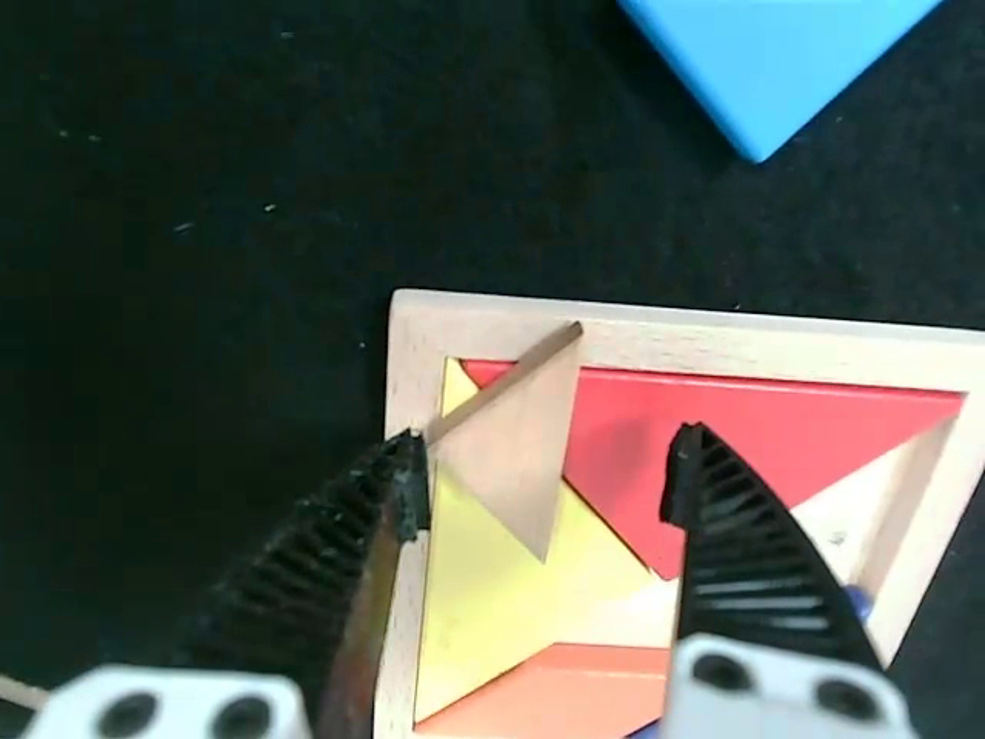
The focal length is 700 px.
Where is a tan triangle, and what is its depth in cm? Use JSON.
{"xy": [516, 447], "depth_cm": 13.6}
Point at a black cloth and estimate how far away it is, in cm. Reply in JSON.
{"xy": [186, 154], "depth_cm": 11.7}
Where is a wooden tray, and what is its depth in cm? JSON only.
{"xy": [408, 324], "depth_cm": 12.5}
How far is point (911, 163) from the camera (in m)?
0.12
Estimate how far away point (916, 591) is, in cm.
15.9
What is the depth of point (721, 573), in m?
0.09
